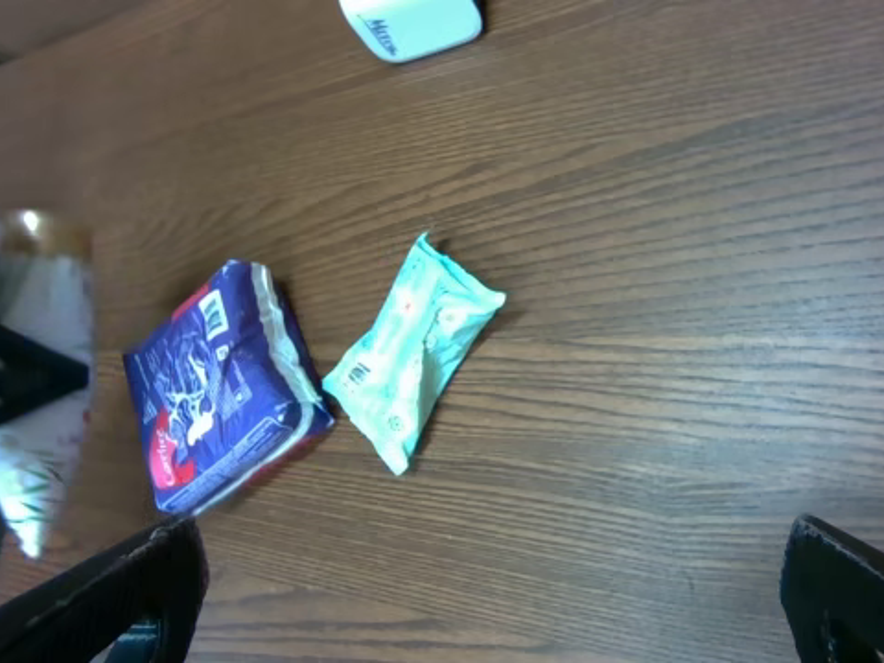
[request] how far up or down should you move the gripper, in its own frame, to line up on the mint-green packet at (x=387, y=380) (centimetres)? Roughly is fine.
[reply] For the arm to point straight at the mint-green packet at (x=387, y=380), its up/down shift in the gripper frame is 11 centimetres down.
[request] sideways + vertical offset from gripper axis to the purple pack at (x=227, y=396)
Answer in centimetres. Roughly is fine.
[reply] The sideways and vertical offset from the gripper's axis to the purple pack at (x=227, y=396) is 17 centimetres left and 12 centimetres down.
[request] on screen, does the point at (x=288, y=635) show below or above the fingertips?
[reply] In the shot, the point at (x=288, y=635) is below the fingertips.
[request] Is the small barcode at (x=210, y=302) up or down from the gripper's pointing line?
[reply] To aim directly at the small barcode at (x=210, y=302), the end effector must shift, in its own frame, down.
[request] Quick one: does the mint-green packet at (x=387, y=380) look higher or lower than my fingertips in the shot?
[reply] In the shot, the mint-green packet at (x=387, y=380) appears higher than the fingertips.
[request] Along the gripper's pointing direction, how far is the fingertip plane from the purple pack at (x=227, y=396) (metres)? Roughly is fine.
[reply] 0.25 metres along the approach axis.
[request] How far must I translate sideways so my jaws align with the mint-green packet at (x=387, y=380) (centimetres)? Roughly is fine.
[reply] 6 centimetres left, approximately.
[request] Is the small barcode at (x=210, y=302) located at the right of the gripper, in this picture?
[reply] No.
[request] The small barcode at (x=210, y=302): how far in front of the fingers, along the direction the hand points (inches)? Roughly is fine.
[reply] The small barcode at (x=210, y=302) is 12 inches ahead.
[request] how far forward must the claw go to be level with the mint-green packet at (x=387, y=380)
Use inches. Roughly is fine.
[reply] 10 inches more.
